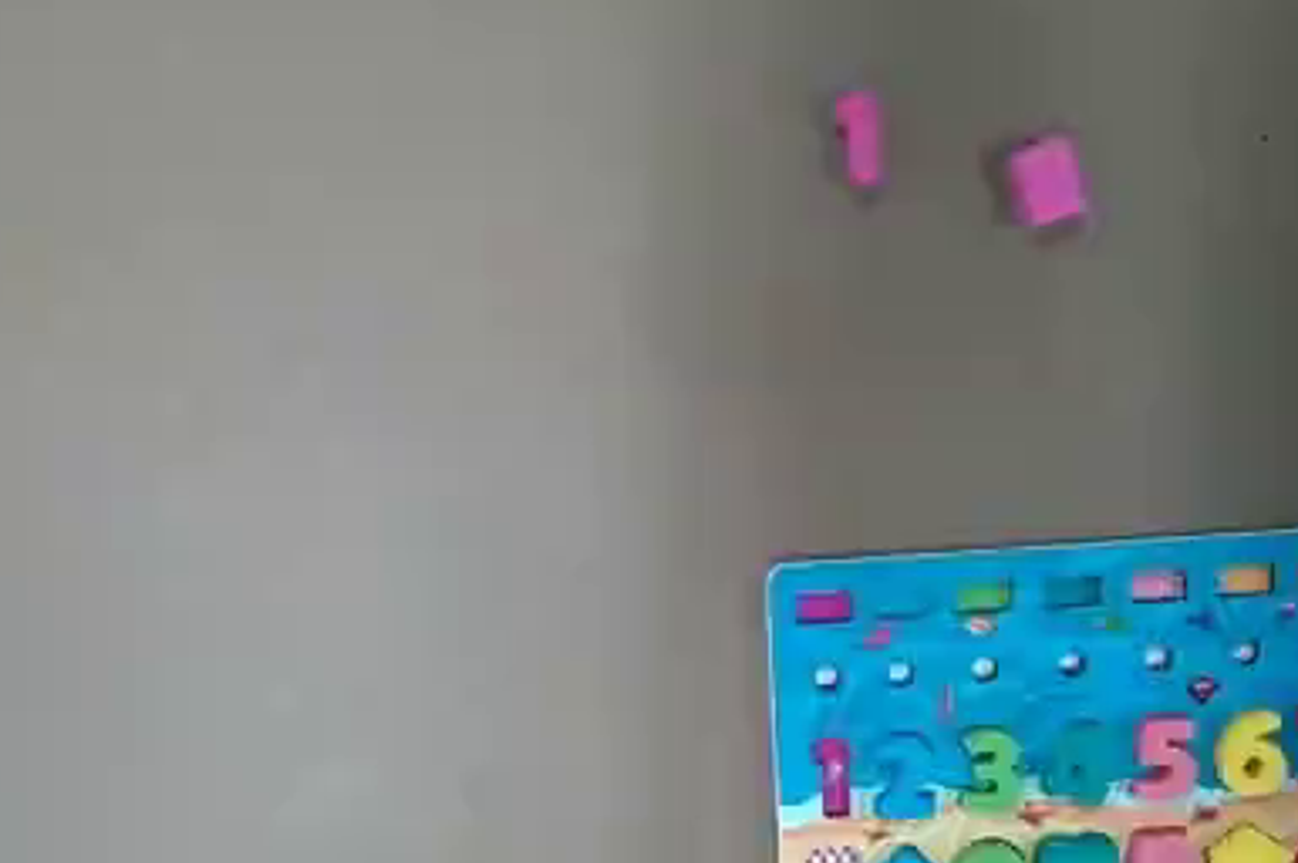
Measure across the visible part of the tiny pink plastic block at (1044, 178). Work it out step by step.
Real size: about 3.6 cm
Opposite edges: (1038, 140), (1052, 226)
Size in pixels = sqrt((1052 - 1038)^2 + (226 - 140)^2) = 87 px
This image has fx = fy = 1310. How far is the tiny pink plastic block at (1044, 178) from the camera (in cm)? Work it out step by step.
Depth = focal length * real size / size in pixels = 1310 * 3.6 / 87 = 54.2 cm
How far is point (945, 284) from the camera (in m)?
0.565
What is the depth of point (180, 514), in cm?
58.9
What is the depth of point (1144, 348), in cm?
56.6
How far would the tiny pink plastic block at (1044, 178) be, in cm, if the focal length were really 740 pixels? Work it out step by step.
Depth = focal length * real size / size in pixels = 740 * 3.6 / 87 = 30.6 cm
